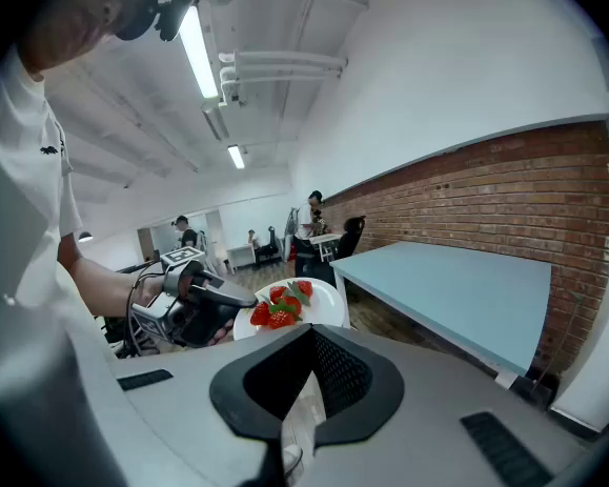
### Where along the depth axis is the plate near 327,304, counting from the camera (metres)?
I'd say 0.199 m.

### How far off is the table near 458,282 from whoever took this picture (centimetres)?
Roughly 48.5 cm from the viewpoint.

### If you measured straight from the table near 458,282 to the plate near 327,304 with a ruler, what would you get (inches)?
My estimate is 26.6 in.

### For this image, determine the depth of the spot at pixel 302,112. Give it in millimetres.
The camera is 2443 mm from the spot at pixel 302,112.

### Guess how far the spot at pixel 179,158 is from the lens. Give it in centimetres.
It's about 298.2 cm away.

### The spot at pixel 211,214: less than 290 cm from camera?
no

